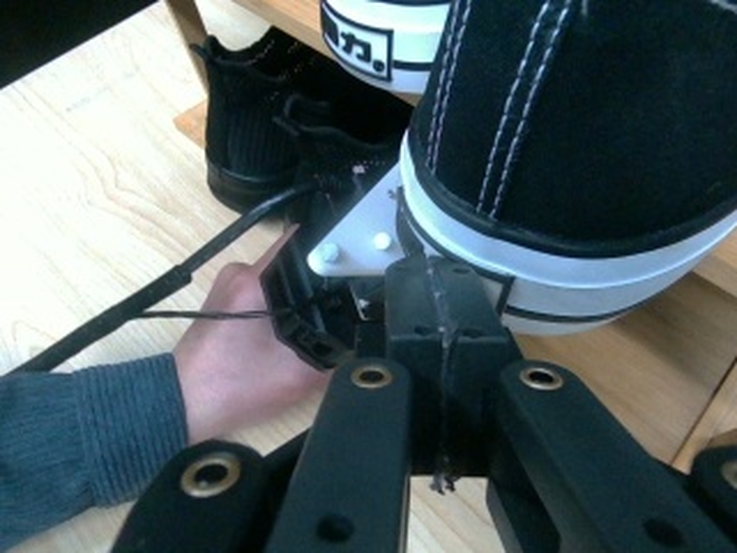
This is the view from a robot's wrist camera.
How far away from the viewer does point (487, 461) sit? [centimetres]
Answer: 8.3 cm
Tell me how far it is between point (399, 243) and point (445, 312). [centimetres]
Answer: 10.3 cm
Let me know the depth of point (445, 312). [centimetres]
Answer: 8.8 cm
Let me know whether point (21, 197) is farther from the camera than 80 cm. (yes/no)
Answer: No
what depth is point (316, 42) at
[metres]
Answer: 0.195 m
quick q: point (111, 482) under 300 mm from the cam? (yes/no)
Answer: Yes
